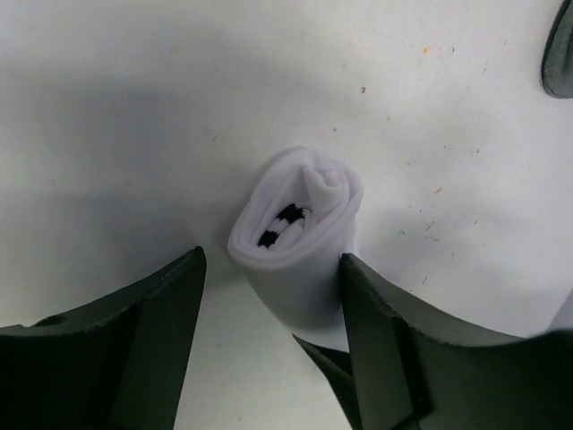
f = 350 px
(1) the depth at the surface at <269, 43>?
A. 13.1 cm
B. 25.2 cm
Solution: A
(2) Measure how far the surface at <46, 296> and the surface at <487, 267> are from each other.
A. 69.3 cm
B. 34.7 cm
Solution: B
(3) Less than 6 cm from the camera: is that where the surface at <126, 283> is?
A. No
B. Yes
Solution: A
(4) Which is more close to camera, the surface at <22, 23> or the surface at <430, 288>?
A. the surface at <22, 23>
B. the surface at <430, 288>
Solution: A
(5) Looking at this photo, what's the depth of the surface at <487, 267>?
A. 33.0 cm
B. 16.5 cm
Solution: A
